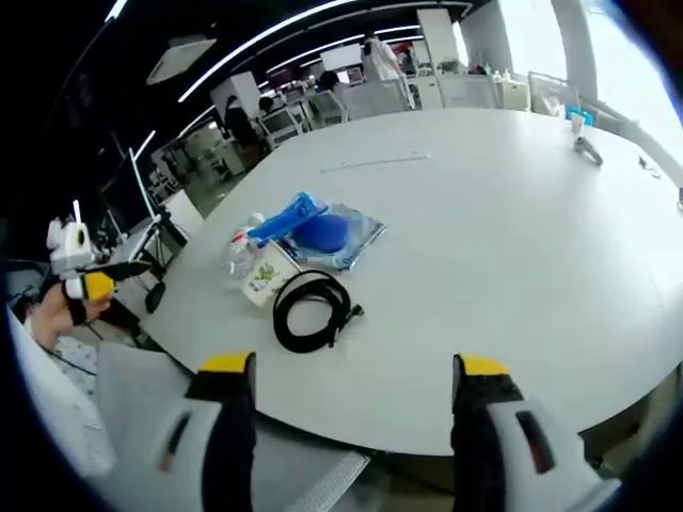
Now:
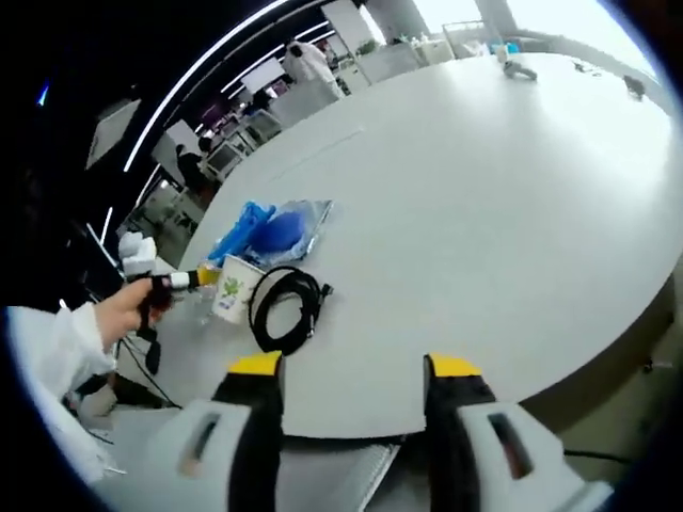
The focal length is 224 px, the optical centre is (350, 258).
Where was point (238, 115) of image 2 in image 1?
[305, 86]
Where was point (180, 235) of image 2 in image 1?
[212, 178]
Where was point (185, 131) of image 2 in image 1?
[249, 83]
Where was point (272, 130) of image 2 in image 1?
[331, 113]
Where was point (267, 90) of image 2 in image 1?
[339, 73]
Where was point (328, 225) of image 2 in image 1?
[373, 246]
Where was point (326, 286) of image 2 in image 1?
[357, 306]
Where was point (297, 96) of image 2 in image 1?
[369, 90]
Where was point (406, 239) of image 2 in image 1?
[439, 288]
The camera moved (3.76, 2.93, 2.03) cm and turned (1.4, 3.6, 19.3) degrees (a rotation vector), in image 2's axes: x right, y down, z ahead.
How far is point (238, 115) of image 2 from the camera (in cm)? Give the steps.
Same point in image 1: (305, 86)
Lens distortion: too large to triangulate
Depth ≈ 278.2 cm
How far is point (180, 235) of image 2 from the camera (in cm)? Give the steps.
Same point in image 1: (212, 178)
Lens distortion: too large to triangulate
Depth ≈ 389.6 cm
